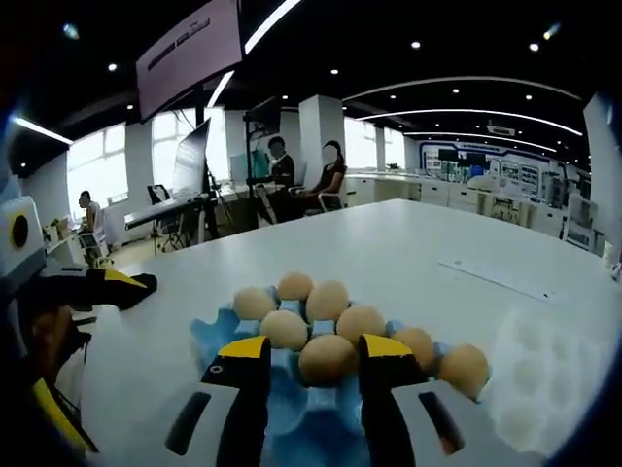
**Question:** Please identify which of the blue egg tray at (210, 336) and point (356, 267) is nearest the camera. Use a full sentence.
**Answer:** Comparing the blue egg tray at (210, 336) with point (356, 267), the nearer to the camera is the blue egg tray at (210, 336).

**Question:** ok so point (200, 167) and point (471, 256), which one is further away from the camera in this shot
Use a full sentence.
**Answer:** Of point (200, 167) and point (471, 256), the one with the larger depth is point (200, 167).

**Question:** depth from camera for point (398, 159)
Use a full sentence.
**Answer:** The estimated depth of point (398, 159) from the camera is 584.0 cm.

